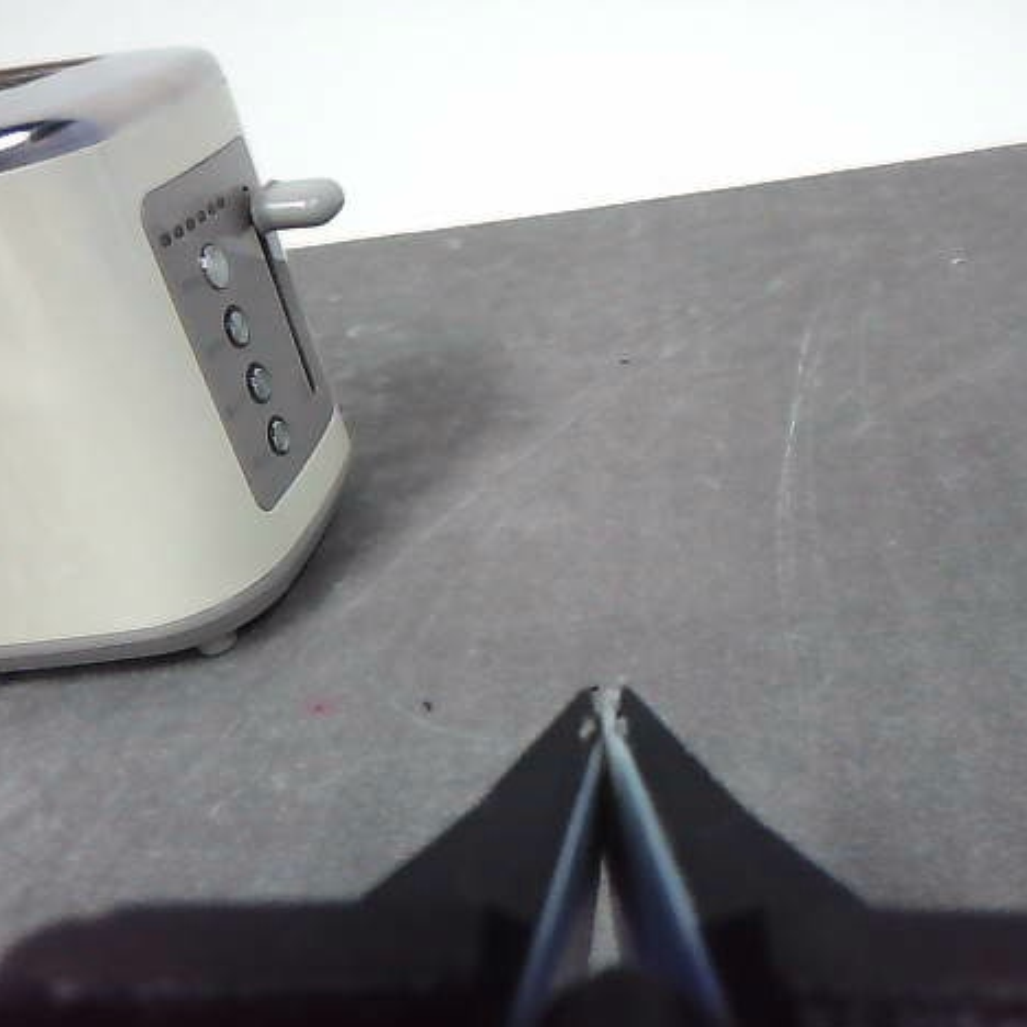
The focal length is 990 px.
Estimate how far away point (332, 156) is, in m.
0.745
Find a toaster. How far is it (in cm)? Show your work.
Position in the image: (121, 448)
Opposite edges: (118, 55), (118, 657)
Apparent size = 657 − 55 = 602 px
True size ≈ 20.3 cm
Distance from the camera = focal length × true size ÷ apparent size = 990 × 20.3 ÷ 602 = 33.4 cm
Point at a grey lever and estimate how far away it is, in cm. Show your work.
Position in the image: (288, 202)
Opposite edges: (250, 210), (343, 195)
Apparent size = √((343 − 250)² + (210 − 195)²) = 94 px
True size ≈ 3.2 cm
Distance from the camera = focal length × true size ÷ apparent size = 990 × 3.2 ÷ 94 = 33.7 cm
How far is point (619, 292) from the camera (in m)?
0.603
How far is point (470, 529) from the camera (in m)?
0.405
